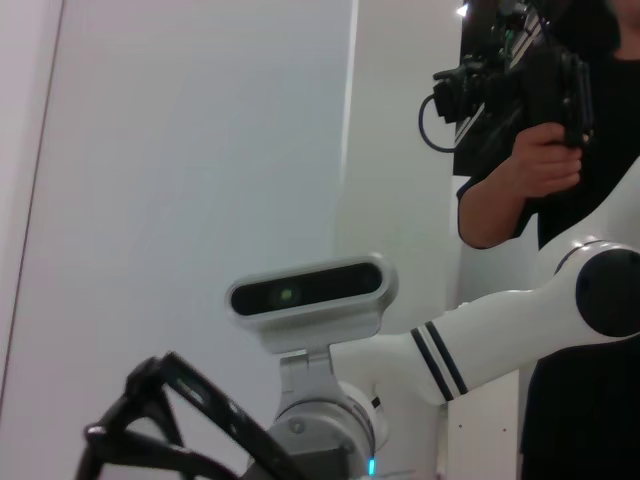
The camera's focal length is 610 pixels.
Find the depth of the surface at (x=446, y=191).
=> Approximately 164.9 cm
The surface at (x=89, y=273) — depth?
=> Approximately 74.6 cm
Which one's further back, the surface at (x=366, y=205) or the surface at (x=88, y=356)?
=> The surface at (x=366, y=205)
what depth is the surface at (x=161, y=261) at
=> Approximately 74.7 cm
What distance is the surface at (x=591, y=393) from the camera at?
=> Approximately 89.4 cm
